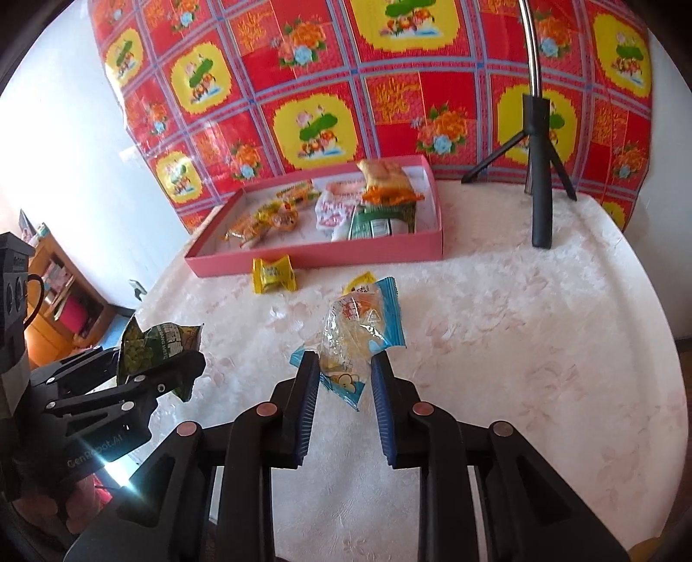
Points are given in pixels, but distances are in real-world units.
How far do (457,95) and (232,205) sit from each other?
33.6 cm

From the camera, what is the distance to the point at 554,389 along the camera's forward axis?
123 mm

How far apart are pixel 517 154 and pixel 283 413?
36.1 cm

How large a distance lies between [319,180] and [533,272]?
0.959 feet

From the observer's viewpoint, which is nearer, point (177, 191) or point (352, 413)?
point (352, 413)

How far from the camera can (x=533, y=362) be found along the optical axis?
0.141m

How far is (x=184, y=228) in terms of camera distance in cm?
51.1

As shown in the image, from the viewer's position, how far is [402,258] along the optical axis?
22.2cm

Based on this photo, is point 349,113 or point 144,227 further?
point 144,227

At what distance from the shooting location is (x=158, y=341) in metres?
0.129

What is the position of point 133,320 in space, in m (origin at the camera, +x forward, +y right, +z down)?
(0.123, -0.131, 0.019)

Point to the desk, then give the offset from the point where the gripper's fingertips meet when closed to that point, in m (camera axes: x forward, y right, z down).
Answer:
(518, 325), offset (0.032, 0.122, -0.010)

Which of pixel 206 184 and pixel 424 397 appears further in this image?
pixel 206 184

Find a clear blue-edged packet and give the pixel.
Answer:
[360,333]

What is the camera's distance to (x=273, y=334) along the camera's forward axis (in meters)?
0.207

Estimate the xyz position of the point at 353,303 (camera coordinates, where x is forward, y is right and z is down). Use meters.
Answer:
(0.125, 0.003, 0.007)

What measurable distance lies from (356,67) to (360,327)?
293 mm

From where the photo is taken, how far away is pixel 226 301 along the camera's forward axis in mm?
247

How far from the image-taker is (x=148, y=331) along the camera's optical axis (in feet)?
0.425
